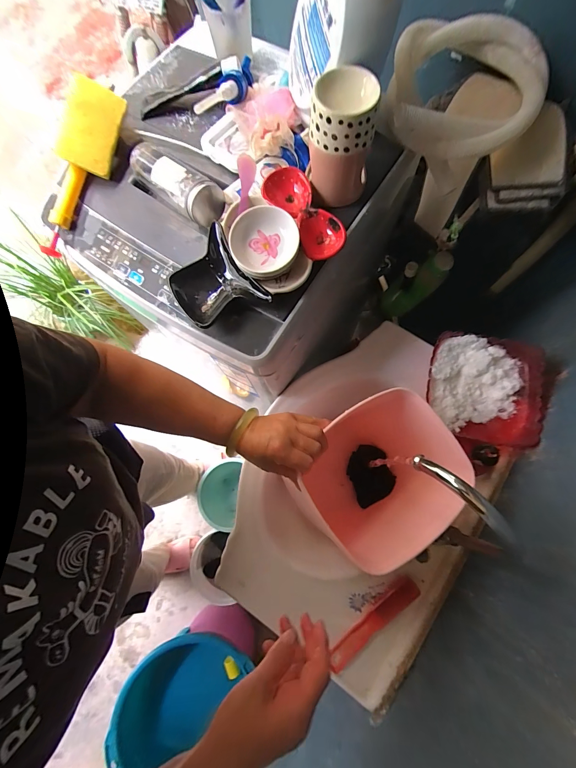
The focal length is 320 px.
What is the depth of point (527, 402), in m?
0.570
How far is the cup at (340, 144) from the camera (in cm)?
41.6
